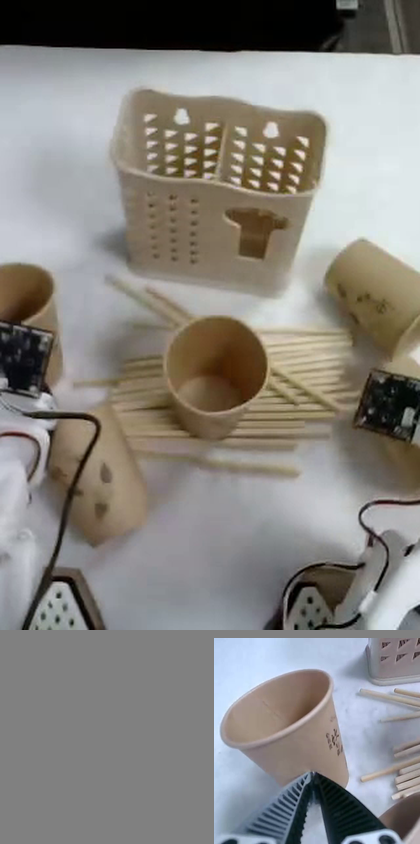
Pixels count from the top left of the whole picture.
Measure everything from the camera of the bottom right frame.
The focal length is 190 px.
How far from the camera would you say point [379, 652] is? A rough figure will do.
That's 16 centimeters.
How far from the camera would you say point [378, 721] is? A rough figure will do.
That's 17 centimeters.
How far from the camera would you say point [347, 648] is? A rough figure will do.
That's 21 centimeters.
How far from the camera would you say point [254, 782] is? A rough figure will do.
That's 18 centimeters.
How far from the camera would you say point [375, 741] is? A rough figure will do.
That's 17 centimeters.
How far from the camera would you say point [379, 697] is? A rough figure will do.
That's 18 centimeters.
